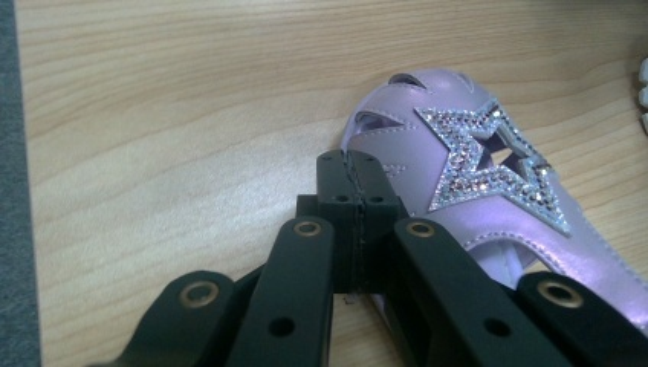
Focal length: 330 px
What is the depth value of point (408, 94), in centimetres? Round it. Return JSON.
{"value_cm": 12}
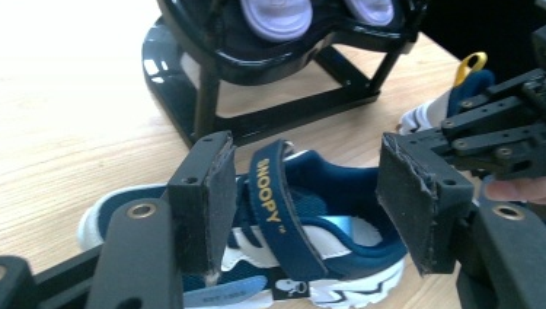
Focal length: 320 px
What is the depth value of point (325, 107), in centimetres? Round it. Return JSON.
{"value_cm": 36}
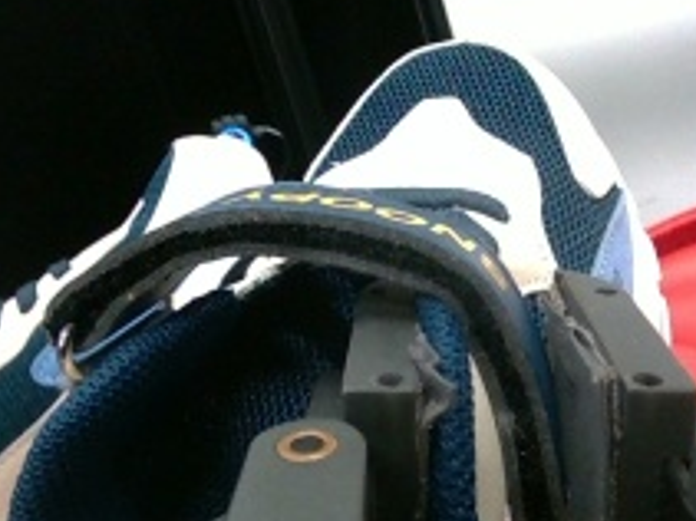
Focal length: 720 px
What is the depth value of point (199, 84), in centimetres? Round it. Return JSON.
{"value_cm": 140}
